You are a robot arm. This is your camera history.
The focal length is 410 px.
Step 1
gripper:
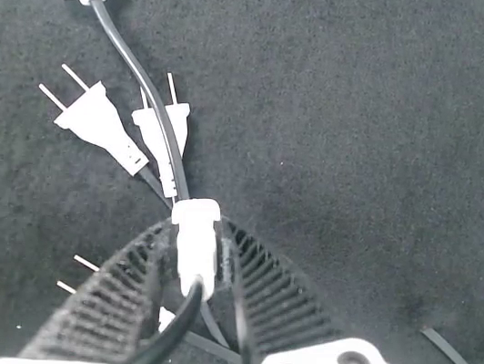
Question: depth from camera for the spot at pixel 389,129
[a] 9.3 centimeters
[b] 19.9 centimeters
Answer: [b] 19.9 centimeters

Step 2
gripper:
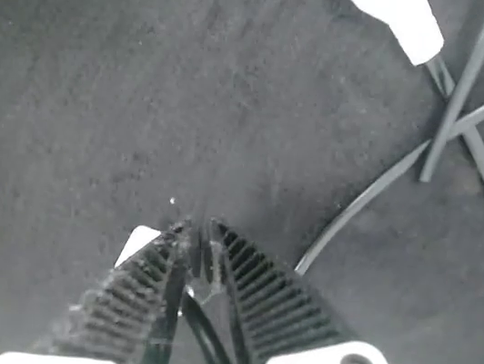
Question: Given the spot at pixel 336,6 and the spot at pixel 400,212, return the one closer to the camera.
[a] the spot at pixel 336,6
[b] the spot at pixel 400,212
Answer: [a] the spot at pixel 336,6

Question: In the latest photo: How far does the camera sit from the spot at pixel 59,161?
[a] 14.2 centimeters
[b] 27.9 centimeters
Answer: [a] 14.2 centimeters

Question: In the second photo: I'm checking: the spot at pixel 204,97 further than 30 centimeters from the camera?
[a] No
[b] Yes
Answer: [a] No

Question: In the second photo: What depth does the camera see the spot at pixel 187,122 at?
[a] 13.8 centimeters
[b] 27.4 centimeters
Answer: [a] 13.8 centimeters

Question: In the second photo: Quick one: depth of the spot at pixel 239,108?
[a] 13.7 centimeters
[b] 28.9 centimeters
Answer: [a] 13.7 centimeters

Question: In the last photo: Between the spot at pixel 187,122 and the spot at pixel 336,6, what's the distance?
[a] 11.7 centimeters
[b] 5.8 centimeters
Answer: [b] 5.8 centimeters

